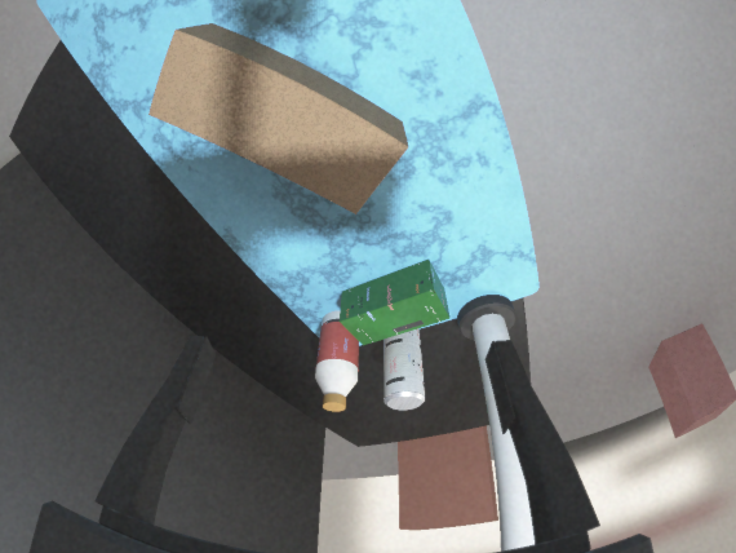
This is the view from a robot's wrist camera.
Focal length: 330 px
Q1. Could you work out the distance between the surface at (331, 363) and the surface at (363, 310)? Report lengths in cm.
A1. 8.3

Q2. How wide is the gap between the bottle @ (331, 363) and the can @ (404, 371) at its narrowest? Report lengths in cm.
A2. 3.5

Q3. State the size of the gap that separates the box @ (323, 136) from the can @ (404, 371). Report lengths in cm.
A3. 21.7

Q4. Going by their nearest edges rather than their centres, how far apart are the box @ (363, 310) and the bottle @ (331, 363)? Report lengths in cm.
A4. 1.0

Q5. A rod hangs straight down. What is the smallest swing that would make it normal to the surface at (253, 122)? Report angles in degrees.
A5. 0

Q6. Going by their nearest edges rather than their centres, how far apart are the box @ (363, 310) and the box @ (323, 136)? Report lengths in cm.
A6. 13.5

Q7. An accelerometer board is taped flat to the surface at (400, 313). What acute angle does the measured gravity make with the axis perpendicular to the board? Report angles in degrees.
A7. 0

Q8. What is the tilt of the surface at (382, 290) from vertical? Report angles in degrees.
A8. 0

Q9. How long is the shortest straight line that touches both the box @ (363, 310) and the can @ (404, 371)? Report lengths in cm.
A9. 1.3

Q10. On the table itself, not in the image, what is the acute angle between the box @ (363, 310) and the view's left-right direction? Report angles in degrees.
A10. 29

